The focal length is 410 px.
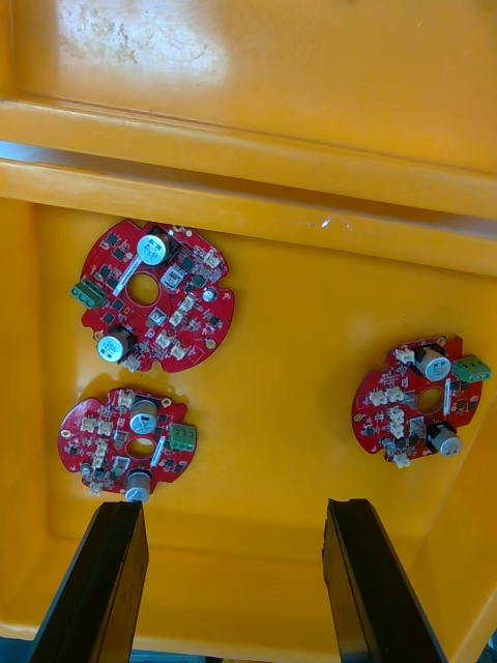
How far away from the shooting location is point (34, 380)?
26.0 centimetres

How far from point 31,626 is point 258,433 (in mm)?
201

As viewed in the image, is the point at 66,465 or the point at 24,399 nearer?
the point at 24,399

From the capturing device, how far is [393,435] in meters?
0.27

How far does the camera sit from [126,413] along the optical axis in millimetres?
264

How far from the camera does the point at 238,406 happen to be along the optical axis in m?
0.27

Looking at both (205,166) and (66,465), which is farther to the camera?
(66,465)

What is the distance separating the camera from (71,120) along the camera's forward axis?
0.492 ft

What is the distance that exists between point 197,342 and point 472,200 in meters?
0.15

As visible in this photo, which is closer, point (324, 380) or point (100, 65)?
point (100, 65)

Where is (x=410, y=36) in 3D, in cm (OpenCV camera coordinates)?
(8.3, -13.7, 19.3)

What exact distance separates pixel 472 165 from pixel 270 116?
11.1cm

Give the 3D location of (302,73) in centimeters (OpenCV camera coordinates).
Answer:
(3.2, -12.3, 19.9)

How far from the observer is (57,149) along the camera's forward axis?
159 millimetres

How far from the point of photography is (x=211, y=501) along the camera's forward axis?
30.9 cm

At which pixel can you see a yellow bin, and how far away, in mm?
(312,105), 205 mm

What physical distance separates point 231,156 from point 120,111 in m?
0.09

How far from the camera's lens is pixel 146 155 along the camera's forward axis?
15.5 centimetres
